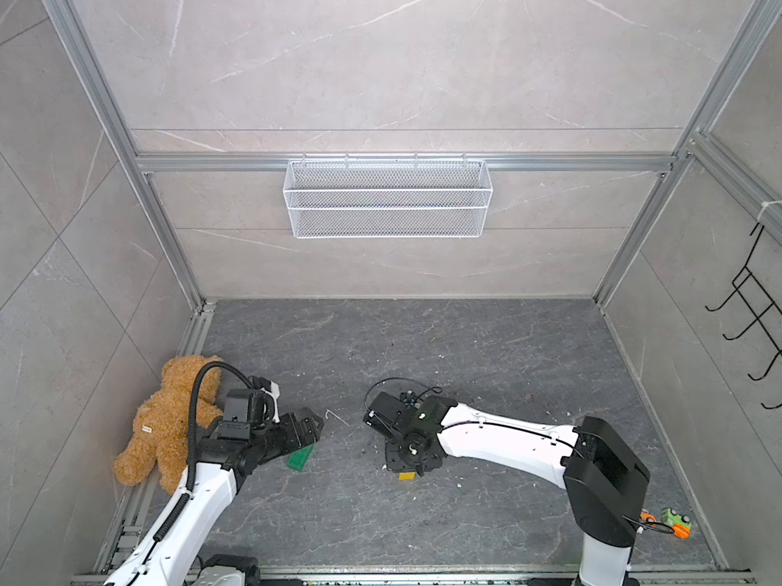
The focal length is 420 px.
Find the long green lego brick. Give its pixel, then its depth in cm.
(297, 459), 90.6 cm
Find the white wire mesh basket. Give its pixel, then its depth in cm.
(320, 206), 95.6 cm
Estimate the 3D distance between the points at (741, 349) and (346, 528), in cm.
83.5
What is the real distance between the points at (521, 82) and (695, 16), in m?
0.300
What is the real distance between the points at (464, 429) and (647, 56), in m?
0.791
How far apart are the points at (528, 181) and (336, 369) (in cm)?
64.9
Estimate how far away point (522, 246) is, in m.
1.130
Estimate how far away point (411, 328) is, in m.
1.165
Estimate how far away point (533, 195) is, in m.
1.020
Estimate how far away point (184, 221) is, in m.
1.070
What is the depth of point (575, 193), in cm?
101.2
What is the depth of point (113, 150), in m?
0.890
